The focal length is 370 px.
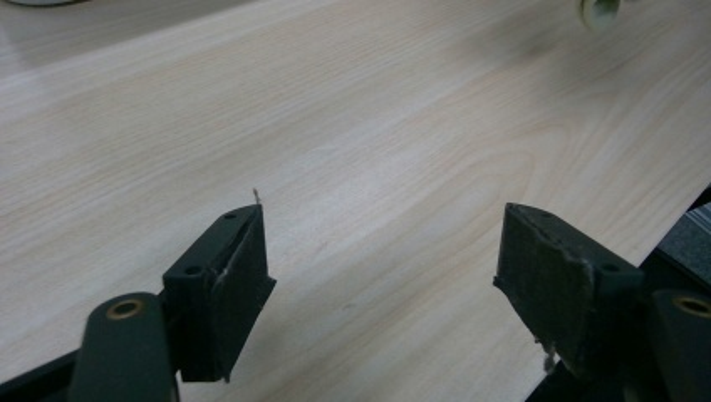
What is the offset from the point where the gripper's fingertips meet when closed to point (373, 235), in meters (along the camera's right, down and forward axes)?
(-0.003, 0.005, 0.025)

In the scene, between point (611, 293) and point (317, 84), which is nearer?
point (611, 293)

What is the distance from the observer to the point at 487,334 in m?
0.128

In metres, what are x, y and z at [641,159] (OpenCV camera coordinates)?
(0.140, -0.020, 0.177)

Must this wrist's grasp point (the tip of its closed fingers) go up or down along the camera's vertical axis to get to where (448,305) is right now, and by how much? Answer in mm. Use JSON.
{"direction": "down", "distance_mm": 30}

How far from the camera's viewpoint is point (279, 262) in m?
0.128

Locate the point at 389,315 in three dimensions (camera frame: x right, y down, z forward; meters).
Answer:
(0.012, 0.040, 0.126)

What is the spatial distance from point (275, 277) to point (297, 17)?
0.136m

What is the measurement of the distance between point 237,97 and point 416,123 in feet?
0.264

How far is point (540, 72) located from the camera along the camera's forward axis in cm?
19.6

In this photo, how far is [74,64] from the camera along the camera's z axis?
15.4cm

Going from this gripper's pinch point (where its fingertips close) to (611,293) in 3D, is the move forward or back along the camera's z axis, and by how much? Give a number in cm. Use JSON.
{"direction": "back", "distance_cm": 5.1}

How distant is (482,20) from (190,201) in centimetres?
18.5

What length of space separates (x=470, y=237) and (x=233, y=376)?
0.097 meters

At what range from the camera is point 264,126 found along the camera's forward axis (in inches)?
6.04

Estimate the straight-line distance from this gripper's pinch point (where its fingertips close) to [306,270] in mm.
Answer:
35

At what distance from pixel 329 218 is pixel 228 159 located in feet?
0.153

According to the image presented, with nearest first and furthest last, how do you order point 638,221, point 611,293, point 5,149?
point 611,293 < point 5,149 < point 638,221

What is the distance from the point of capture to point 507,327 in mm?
130

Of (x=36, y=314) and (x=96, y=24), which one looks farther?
(x=96, y=24)

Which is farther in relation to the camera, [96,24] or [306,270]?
[96,24]

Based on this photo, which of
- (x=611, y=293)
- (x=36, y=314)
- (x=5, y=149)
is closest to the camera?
(x=611, y=293)

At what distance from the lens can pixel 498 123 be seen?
0.572 ft

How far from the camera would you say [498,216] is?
0.494 ft

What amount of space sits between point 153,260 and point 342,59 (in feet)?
0.402

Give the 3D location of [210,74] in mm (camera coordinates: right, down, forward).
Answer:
(-65, -57, 162)

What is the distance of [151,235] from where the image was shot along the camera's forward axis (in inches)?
4.96
